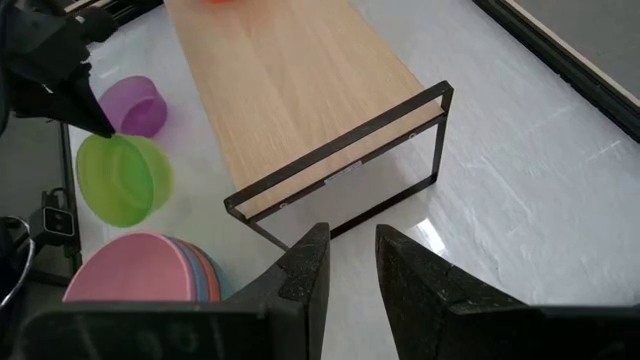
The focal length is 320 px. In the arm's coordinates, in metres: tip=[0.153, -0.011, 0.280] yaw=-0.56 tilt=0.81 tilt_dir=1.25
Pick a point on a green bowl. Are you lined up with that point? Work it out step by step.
Green bowl: pixel (123, 166)
Spot straight below the gripper: (395, 298)
Gap right in the image ≈ -0.311 m
Gap up in the image ≈ 0.146 m
Image right, in the arm's axes = (cos(yaw), sin(yaw)) = (cos(-0.56), sin(-0.56)) = (0.847, -0.531)
Image up, in the arm's axes = (-sin(yaw), cos(yaw)) = (0.531, 0.847)
Move = gap right × image right + gap up × image up = -0.311 × (0.847, -0.531) + 0.146 × (0.531, 0.847) = (-0.186, 0.289) m
New position = tip + move = (0.153, -0.011) + (-0.186, 0.289) = (-0.033, 0.278) m
Length of the move = √((-0.186)² + 0.289²) = 0.344 m
Lined up (within 0.02 m)? 0.344 ≥ 0.02, so no
